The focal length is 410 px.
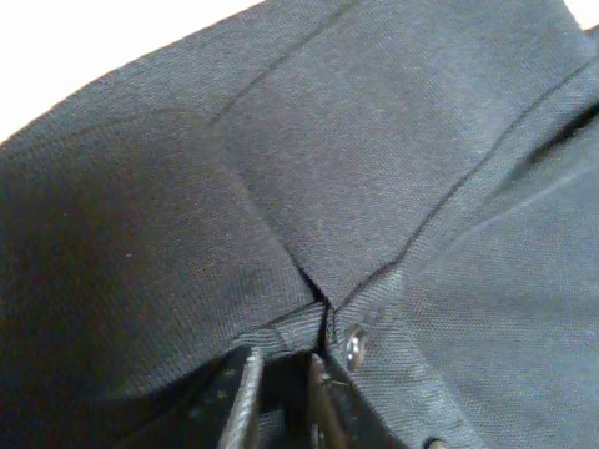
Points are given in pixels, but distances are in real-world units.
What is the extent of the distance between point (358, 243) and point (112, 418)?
74 mm

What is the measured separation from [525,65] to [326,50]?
3.08 inches

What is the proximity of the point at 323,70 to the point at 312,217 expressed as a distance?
47 mm

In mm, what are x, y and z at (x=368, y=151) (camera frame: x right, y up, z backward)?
(21, 22, -123)

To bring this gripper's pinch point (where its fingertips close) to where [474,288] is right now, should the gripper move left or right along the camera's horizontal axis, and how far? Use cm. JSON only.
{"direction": "right", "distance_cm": 6.0}

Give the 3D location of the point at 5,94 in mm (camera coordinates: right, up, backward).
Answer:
(-69, 31, -92)

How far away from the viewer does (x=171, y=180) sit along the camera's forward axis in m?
0.105

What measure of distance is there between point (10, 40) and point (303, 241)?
87 mm

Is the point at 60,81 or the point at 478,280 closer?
the point at 60,81

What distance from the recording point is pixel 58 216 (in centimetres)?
9.2

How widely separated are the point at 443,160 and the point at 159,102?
87 millimetres

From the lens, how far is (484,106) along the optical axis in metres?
0.140

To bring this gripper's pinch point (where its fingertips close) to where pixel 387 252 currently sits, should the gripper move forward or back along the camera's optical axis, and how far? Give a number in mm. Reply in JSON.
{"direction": "forward", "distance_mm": 23}

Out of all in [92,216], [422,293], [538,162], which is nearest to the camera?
[92,216]

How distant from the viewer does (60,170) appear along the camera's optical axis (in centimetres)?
9.4

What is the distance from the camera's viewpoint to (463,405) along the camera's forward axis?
12.0 centimetres

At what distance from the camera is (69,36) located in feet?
0.325

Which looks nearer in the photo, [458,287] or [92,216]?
[92,216]

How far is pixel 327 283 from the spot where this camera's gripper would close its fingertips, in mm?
26

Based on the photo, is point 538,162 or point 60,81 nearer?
point 60,81

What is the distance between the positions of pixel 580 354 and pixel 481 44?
115 mm

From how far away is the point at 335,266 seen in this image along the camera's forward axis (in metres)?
0.111

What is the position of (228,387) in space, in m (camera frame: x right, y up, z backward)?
(-0.013, -0.030, -0.073)

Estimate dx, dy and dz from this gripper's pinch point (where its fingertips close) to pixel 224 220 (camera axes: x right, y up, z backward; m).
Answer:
(-0.016, 0.035, -0.011)

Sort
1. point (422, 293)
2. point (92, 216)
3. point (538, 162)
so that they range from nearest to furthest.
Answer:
point (92, 216) < point (422, 293) < point (538, 162)

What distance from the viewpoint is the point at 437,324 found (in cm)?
12.2

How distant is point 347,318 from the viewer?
108 mm
